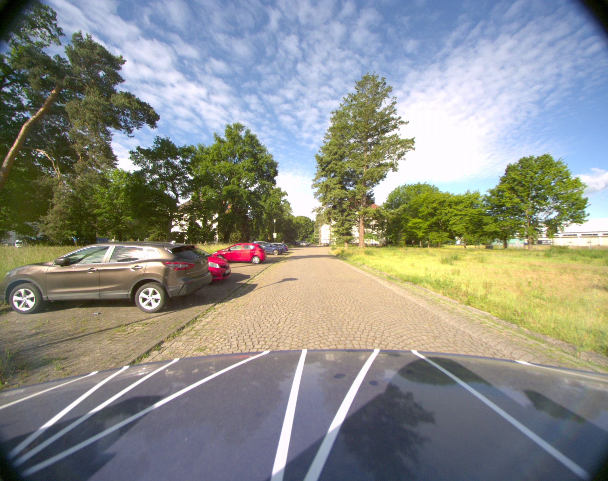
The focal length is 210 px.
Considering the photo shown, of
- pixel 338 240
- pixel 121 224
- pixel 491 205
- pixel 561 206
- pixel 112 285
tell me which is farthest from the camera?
pixel 338 240

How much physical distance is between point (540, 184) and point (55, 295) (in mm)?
36300

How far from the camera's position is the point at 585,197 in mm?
21230

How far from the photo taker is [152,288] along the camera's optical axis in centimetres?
490

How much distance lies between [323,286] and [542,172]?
34.0 m

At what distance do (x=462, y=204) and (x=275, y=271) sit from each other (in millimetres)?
36851

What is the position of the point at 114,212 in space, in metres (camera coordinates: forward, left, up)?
(46.88, 41.94, 6.60)

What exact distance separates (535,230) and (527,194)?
19.8 ft

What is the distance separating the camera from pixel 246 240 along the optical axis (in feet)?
218

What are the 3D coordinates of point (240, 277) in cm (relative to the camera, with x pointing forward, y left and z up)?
(1026, 312, -165)

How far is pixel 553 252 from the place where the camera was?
20.4 meters

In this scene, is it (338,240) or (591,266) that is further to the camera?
(338,240)

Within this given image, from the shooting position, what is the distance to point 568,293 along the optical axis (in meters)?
6.64

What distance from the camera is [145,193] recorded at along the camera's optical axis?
29632mm

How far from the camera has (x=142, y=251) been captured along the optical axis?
190 inches

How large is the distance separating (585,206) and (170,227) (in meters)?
50.3

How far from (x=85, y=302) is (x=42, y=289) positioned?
0.86m

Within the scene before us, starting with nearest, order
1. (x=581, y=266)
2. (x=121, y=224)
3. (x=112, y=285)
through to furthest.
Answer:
1. (x=112, y=285)
2. (x=581, y=266)
3. (x=121, y=224)

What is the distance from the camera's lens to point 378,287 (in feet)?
25.5

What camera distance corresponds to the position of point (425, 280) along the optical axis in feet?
25.4

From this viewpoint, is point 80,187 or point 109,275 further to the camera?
point 80,187

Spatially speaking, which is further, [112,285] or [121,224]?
[121,224]

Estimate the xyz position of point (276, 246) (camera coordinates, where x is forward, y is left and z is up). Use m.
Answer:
(25.66, 3.39, -0.48)
